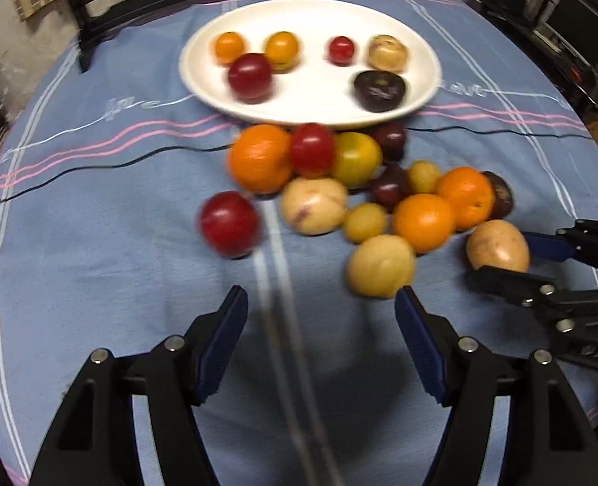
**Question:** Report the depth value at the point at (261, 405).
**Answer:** 13.8 cm

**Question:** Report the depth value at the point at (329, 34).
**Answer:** 25.5 cm

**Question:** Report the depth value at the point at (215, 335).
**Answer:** 8.6 cm

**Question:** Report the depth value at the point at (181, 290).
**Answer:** 15.9 cm

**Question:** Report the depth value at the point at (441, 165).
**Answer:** 19.7 cm

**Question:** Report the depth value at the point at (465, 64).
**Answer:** 25.2 cm

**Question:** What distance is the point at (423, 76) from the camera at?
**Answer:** 21.0 cm

